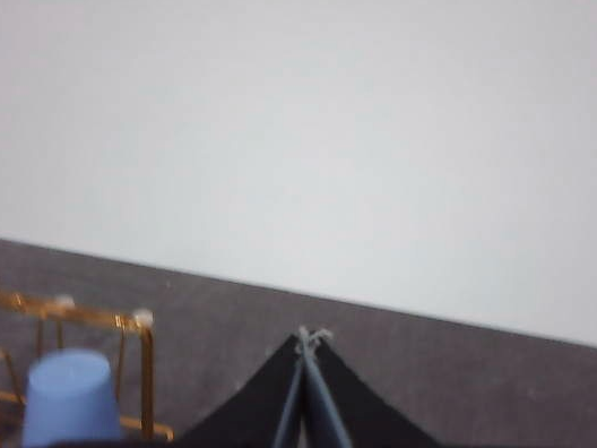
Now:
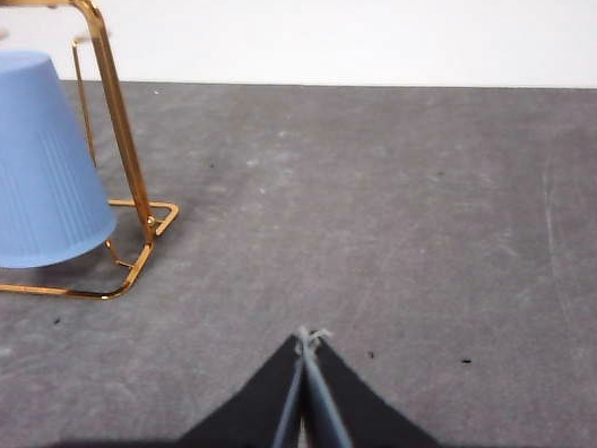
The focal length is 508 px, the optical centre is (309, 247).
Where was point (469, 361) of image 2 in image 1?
out of view
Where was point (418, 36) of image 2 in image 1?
[391, 271]
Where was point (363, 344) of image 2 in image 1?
out of view
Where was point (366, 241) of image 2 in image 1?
out of view
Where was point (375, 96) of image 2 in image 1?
[350, 315]
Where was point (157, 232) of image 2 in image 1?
out of view
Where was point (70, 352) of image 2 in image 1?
out of view
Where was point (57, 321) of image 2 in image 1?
out of view
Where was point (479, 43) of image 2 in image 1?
[439, 284]
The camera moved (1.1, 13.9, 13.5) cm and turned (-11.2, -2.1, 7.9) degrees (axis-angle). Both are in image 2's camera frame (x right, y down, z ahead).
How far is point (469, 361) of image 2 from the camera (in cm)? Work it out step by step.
Same point in image 1: out of view, so can't triangulate
Depth ≈ 28.6 cm
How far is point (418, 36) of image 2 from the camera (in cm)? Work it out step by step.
Same point in image 1: (391, 271)
Lens distortion: small
Corrected for the turn = (391, 271) rotated by (11.2, 2.1, -7.9) degrees = (407, 158)
Shift in y = 158 − 36 = 122 px
Pixels from centre = 158 − 247 = -89 px
Depth = (focal length × move down − pixels from centre × move ahead) / shift = (508 × 13.9 − (-89) × 13.5) / 122 = (7061.2 − (-1201.5)) / 122 = 8262.7 / 122 = 67.7 cm
